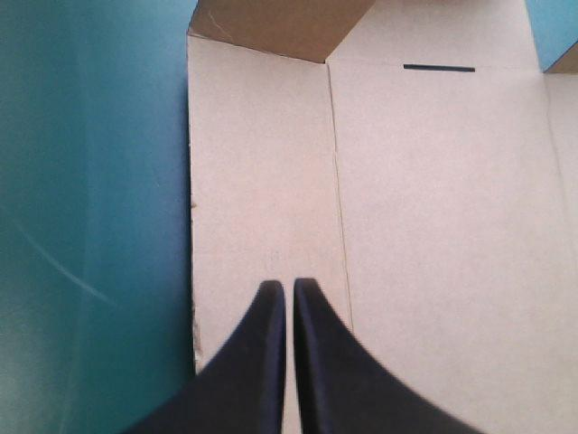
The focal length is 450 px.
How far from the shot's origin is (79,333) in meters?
0.241

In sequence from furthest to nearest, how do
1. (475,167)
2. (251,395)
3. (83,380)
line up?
(475,167)
(83,380)
(251,395)

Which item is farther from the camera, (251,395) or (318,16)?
(318,16)

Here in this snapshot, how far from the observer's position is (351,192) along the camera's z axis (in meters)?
0.301

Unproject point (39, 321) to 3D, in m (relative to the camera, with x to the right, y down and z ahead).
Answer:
(-0.130, 0.067, 0.238)

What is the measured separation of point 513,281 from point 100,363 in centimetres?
26.8

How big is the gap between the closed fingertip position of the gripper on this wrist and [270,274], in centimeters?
15.3

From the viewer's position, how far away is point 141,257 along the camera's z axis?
259mm

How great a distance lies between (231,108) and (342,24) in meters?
0.088

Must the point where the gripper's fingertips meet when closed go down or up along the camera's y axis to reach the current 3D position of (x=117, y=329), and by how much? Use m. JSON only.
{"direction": "down", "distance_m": 0.042}

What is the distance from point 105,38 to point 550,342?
1.177 feet

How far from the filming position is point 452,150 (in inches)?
12.86

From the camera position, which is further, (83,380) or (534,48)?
(534,48)

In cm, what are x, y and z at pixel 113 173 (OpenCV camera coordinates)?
(-10.3, -1.3, 26.8)

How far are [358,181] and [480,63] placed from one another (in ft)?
0.475

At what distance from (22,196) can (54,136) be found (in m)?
0.039

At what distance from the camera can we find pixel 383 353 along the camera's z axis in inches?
10.97

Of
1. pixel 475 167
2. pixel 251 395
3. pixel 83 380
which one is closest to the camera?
pixel 251 395

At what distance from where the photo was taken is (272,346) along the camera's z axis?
0.083 meters

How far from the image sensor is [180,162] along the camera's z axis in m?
0.279

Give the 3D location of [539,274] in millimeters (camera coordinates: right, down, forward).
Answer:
(179, 56, 318)

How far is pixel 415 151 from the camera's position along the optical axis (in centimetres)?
32.0

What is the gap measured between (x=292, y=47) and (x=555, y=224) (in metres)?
0.231

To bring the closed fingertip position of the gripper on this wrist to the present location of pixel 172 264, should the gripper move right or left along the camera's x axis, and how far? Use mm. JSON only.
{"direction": "left", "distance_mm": 67}

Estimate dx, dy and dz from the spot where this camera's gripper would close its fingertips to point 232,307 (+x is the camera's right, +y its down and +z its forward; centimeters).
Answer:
(-3.3, 3.5, 14.2)

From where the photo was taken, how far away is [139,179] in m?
0.270
